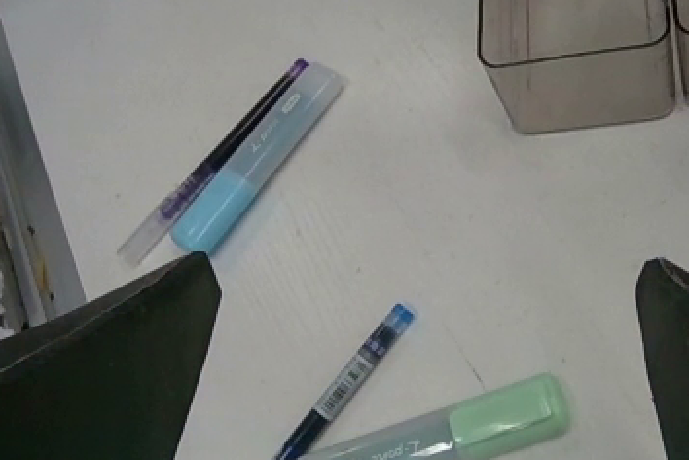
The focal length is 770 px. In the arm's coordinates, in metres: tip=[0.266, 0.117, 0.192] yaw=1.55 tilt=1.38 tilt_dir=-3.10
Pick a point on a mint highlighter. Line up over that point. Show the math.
Mint highlighter: pixel (440, 445)
Going straight down, the gripper lands at: (559, 434)
Gap right in the picture ≈ -0.046 m
Gap up in the picture ≈ -0.004 m
Picture right, in the arm's axes = (cos(yaw), sin(yaw)) = (cos(1.55), sin(1.55)) = (0.021, 1.000)
Picture up, in the arm's axes = (-sin(yaw), cos(yaw)) = (-1.000, 0.021)
Move = gap right * picture right + gap up * picture up = -0.046 * (0.021, 1.000) + (-0.004) * (-1.000, 0.021) = (0.003, -0.046) m
Target = tip + move = (0.266, 0.117) + (0.003, -0.046) = (0.269, 0.071) m
Length of the move = sqrt(0.003^2 + (-0.046)^2) = 0.046 m
Lined up to begin with (within 0.02 m)? 0.046 >= 0.02, so no
